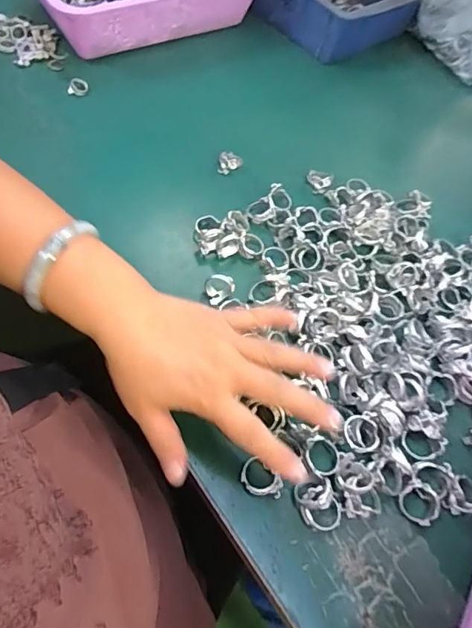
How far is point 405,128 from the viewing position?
588 millimetres

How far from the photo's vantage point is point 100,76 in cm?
51.6

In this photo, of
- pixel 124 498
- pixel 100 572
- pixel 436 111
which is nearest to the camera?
pixel 100 572

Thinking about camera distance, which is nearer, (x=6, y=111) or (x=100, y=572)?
(x=100, y=572)

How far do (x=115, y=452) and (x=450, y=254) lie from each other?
1.149 feet

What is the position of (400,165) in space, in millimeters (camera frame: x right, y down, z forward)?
(180, -178, 566)

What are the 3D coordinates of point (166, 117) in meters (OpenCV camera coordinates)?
(-0.084, -0.228, 0.508)

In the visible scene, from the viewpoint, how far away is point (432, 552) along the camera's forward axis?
0.36 meters

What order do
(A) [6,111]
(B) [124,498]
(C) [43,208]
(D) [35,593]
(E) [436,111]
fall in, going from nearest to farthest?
(D) [35,593]
(C) [43,208]
(B) [124,498]
(A) [6,111]
(E) [436,111]

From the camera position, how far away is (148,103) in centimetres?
50.9

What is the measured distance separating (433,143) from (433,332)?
282mm

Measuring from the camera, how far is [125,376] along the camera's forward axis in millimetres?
299

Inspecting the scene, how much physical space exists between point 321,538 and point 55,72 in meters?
0.54

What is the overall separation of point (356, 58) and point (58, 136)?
410 millimetres

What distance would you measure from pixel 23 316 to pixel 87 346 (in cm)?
9.4

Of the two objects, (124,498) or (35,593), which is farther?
(124,498)

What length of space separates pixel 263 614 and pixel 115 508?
74.9cm

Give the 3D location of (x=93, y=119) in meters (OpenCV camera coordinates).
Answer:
(-0.167, -0.227, 0.496)

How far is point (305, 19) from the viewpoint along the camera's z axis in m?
0.59

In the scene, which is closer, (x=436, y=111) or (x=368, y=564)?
(x=368, y=564)

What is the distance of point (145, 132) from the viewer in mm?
503

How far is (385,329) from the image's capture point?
0.42 metres

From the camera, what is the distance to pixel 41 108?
1.601 feet
